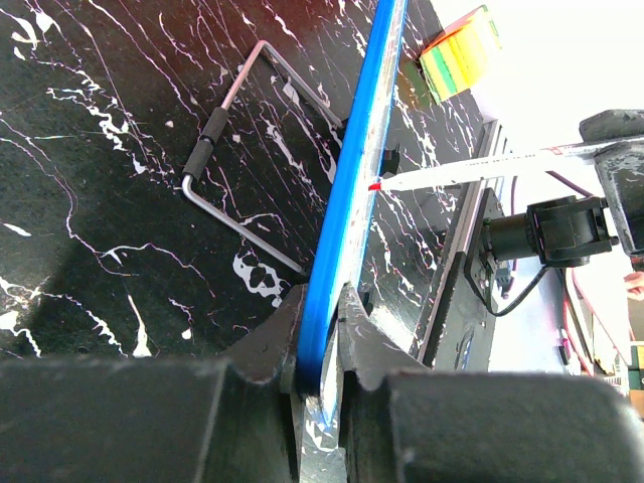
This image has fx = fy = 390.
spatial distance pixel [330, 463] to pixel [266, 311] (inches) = 4.9
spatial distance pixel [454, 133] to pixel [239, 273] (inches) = 17.6
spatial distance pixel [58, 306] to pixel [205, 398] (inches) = 7.0
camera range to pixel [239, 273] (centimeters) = 25.5
